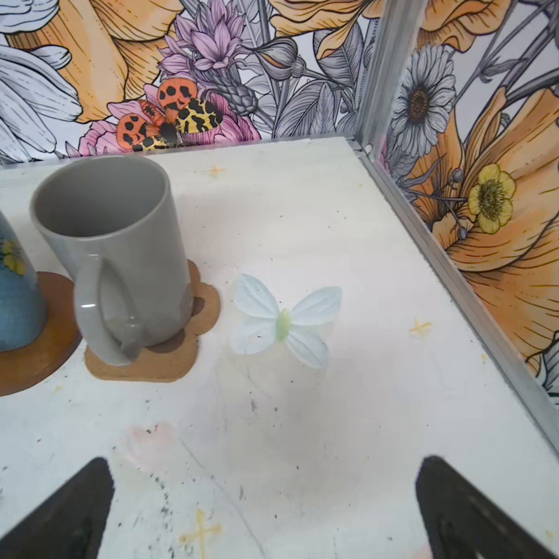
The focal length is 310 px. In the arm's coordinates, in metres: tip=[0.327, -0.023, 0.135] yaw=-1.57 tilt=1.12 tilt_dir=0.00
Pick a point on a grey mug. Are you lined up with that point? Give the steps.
Grey mug: pixel (104, 216)
Where the gripper would land, going straight down: (259, 515)
Gap right in the image ~ -0.117 m
Gap up in the image ~ 0.171 m
Image right, in the arm's axes = (cos(yaw), sin(yaw)) = (cos(-1.57), sin(-1.57)) = (0.001, -1.000)
Image up, in the arm's axes = (-sin(yaw), cos(yaw)) = (1.000, 0.001)
Move = gap right * image right + gap up * image up = -0.117 * (0.001, -1.000) + 0.171 * (1.000, 0.001) = (0.171, 0.117) m
Goal = tip + move = (0.327, -0.023) + (0.171, 0.117) = (0.498, 0.094) m
Length of the move = sqrt(0.171**2 + 0.117**2) = 0.207 m
Lined up (within 0.02 m)? 0.207 >= 0.02, so no
